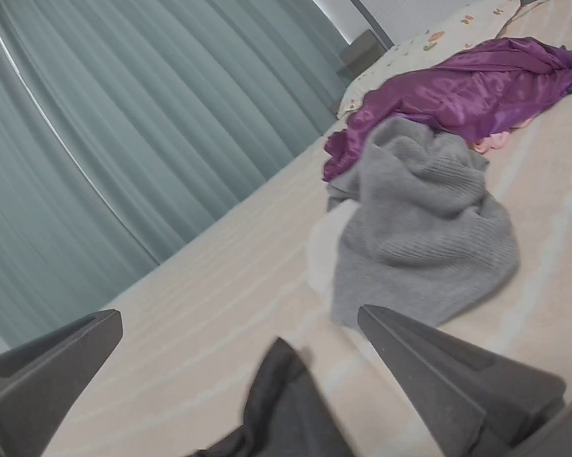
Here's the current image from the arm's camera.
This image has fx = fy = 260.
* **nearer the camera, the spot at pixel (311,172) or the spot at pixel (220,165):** the spot at pixel (311,172)
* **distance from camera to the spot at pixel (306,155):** 0.99 m
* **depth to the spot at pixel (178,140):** 1.25 m
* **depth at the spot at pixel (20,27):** 0.77 m
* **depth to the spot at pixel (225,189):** 1.38 m
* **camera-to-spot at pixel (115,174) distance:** 1.21 m
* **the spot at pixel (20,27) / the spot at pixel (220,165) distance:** 1.66 m
